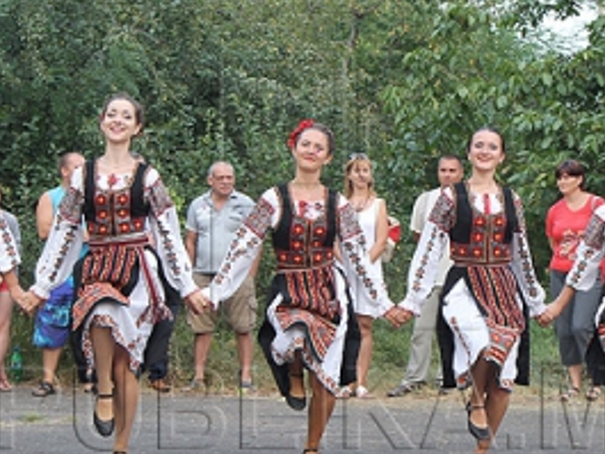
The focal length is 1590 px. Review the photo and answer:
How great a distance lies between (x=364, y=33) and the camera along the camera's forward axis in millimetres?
27909

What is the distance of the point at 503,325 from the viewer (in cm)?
887

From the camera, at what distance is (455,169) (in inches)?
470

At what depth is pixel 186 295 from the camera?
869 centimetres

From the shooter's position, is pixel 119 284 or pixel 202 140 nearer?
pixel 119 284

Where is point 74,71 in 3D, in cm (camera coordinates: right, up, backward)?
(-222, 151, -1564)

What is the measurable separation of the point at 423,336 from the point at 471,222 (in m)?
4.32

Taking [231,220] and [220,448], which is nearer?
[220,448]

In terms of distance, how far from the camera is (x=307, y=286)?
8.87 m

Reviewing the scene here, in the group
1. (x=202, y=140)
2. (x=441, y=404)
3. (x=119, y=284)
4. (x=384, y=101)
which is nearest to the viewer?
(x=119, y=284)

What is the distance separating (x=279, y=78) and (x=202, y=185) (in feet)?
7.78

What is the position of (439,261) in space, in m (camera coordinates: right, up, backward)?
(0.79, -0.20, -9.21)

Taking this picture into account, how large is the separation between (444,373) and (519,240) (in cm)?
87

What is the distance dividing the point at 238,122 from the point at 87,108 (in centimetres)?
186

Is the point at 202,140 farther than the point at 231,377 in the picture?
Yes

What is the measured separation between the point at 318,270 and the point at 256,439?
1703mm

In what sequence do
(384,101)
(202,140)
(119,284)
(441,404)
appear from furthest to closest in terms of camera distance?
1. (384,101)
2. (202,140)
3. (441,404)
4. (119,284)

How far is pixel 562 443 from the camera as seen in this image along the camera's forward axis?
10294 millimetres

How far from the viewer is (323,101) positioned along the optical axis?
1740 cm

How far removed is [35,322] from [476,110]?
7.47 meters

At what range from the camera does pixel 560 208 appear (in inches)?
506

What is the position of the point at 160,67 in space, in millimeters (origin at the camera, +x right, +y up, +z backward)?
(-1468, 1659, -16640)

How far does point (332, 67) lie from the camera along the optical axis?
67.2 feet
